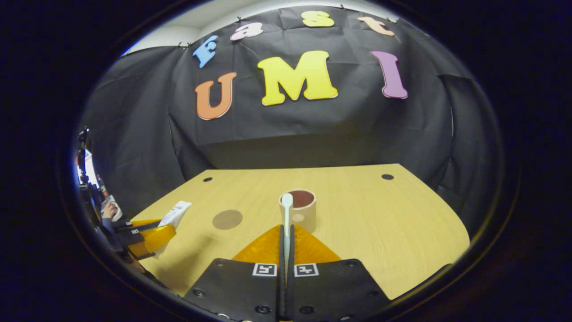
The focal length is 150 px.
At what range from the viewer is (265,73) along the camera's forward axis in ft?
1.888

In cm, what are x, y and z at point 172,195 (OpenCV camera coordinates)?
(-62.1, 18.5, 56.7)

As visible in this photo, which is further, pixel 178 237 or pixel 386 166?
pixel 386 166

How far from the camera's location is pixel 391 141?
1.803ft

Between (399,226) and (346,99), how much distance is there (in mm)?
578

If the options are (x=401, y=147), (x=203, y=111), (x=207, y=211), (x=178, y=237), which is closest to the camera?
(x=178, y=237)

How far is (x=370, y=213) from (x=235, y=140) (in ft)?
2.288

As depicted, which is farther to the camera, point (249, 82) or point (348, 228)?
point (249, 82)

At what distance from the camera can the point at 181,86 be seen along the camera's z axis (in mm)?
640

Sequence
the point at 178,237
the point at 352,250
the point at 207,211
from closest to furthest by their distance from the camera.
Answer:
1. the point at 352,250
2. the point at 178,237
3. the point at 207,211

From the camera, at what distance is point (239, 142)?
71.1 centimetres

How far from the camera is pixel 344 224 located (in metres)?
0.308

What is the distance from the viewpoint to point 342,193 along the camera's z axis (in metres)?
0.443

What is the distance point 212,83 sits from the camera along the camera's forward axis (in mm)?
641

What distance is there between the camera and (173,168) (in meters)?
0.743

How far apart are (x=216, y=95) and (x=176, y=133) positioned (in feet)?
1.364

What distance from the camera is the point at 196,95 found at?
2.224ft

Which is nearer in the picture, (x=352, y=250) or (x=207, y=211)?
(x=352, y=250)

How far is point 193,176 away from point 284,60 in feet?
3.265

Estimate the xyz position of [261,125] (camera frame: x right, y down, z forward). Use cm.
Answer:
(-12.9, -21.6, 66.7)

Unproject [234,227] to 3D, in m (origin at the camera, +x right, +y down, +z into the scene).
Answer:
(-0.146, 0.197, 0.342)

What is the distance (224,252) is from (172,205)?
0.440m

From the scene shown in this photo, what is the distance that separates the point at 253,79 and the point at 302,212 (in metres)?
0.724
